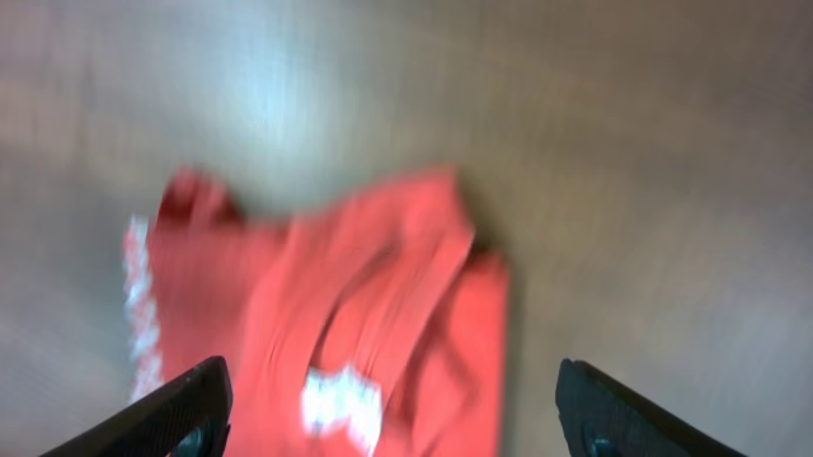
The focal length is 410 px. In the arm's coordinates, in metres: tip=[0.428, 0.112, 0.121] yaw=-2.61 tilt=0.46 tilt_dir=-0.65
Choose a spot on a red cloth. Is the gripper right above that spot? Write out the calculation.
Red cloth: at (353, 284)
Spot straight below the gripper: (442, 301)
Gap right in the image ≈ -0.043 m
Gap up in the image ≈ 0.006 m
Image right, in the arm's axes = (cos(yaw), sin(yaw)) = (cos(-2.61), sin(-2.61)) = (-0.862, -0.507)
Image up, in the arm's axes = (-sin(yaw), cos(yaw)) = (0.507, -0.862)
Move = gap right × image right + gap up × image up = -0.043 × (-0.862, -0.507) + 0.006 × (0.507, -0.862) = (0.040, 0.017) m
New position = tip + move = (0.428, 0.112) + (0.040, 0.017) = (0.468, 0.129) m
Distance to move = √(0.040² + 0.017²) = 0.043 m
Lined up (within 0.02 m)? 0.043 ≥ 0.02, so no
